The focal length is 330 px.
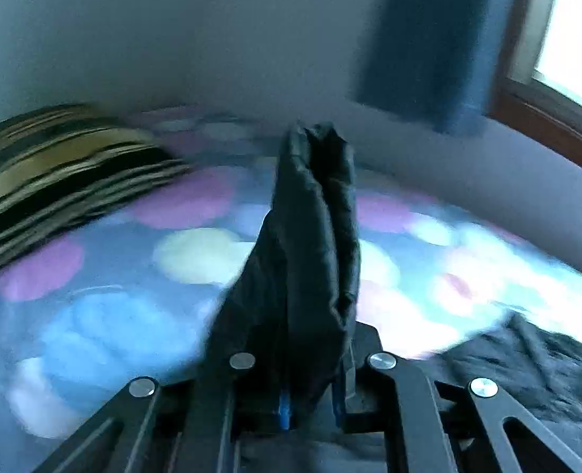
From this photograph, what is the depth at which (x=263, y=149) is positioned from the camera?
0.669 m

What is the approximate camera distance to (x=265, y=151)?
0.661 metres

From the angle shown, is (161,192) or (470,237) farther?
(470,237)

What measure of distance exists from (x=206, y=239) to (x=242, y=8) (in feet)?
2.001

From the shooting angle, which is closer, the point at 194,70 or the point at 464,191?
the point at 464,191

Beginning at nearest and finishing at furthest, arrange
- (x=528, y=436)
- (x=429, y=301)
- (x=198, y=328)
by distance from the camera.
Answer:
(x=528, y=436) → (x=198, y=328) → (x=429, y=301)

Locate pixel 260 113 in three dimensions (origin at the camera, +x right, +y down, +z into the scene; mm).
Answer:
(-78, -304, 779)

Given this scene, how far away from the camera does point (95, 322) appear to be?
29.7cm

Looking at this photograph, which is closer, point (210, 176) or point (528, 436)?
point (528, 436)

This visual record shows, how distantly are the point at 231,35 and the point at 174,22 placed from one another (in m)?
0.160

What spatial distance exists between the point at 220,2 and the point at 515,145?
31.63 inches

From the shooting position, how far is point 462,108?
1.728ft

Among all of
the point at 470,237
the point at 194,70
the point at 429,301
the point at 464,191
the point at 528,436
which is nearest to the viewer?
the point at 528,436

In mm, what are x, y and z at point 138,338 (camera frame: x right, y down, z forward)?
(-156, 105, 299)

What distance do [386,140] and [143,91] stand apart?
24.59 inches

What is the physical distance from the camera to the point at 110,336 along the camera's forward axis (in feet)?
0.954

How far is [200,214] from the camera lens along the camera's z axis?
18.55 inches

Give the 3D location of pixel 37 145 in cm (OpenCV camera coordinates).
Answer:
(-37.4, -12.5, 36.1)

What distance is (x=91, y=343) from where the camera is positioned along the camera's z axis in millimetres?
277

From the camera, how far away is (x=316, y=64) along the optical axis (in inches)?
26.42

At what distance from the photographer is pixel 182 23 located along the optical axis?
692 millimetres

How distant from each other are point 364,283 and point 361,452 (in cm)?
24.8

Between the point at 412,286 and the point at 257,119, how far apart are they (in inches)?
22.25
